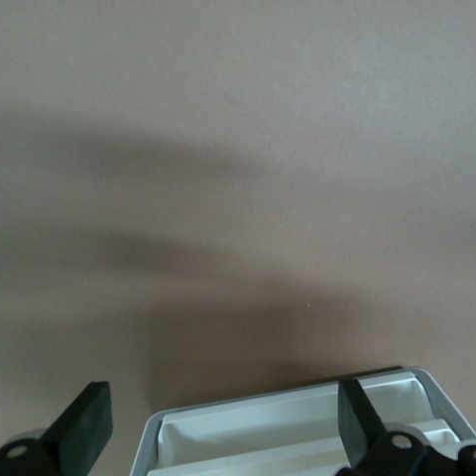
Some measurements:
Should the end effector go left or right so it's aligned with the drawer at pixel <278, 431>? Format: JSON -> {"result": "right"}
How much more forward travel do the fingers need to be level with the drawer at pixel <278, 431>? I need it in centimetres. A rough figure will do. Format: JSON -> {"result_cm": 20}
